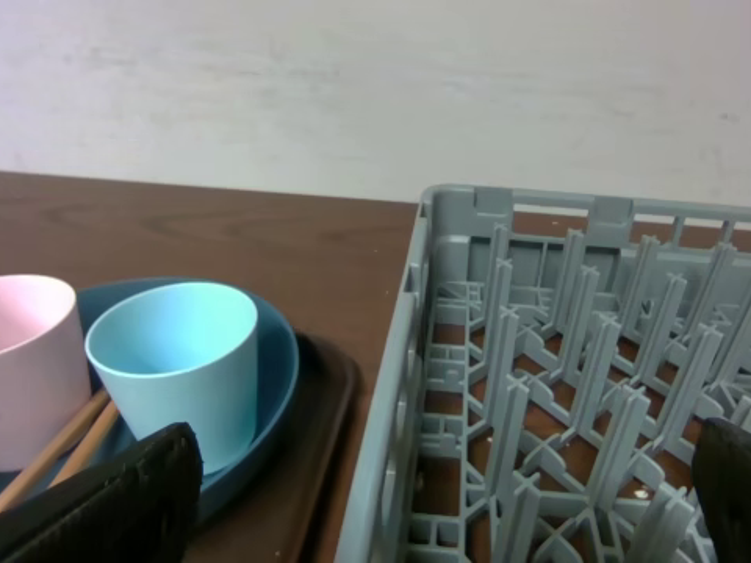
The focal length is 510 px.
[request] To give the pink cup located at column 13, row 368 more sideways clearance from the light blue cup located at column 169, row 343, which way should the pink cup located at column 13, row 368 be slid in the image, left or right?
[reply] Left.
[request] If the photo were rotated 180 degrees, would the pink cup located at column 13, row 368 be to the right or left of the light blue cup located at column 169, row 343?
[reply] Right.
